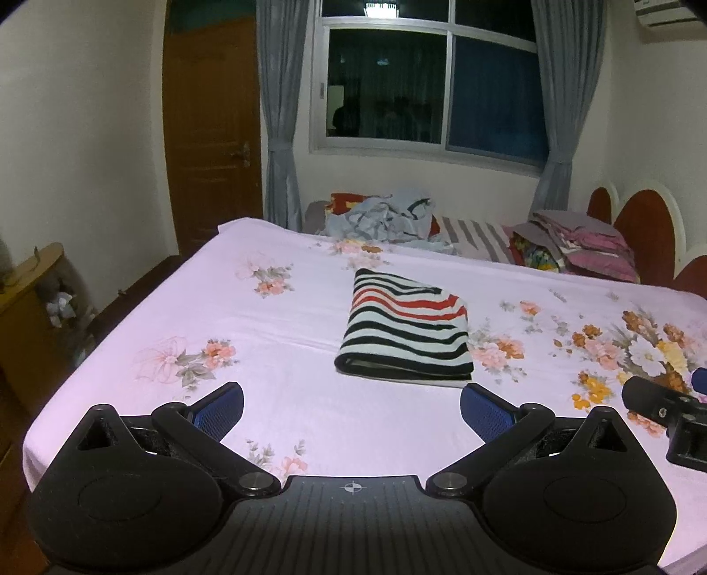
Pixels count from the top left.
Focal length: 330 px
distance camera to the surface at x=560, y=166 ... 1.80 m.
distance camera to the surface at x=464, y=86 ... 1.75 m.
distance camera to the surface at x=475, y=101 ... 1.79 m.
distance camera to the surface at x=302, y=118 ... 1.95 m.
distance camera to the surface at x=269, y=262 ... 0.79 m.
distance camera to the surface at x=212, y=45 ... 1.62 m.
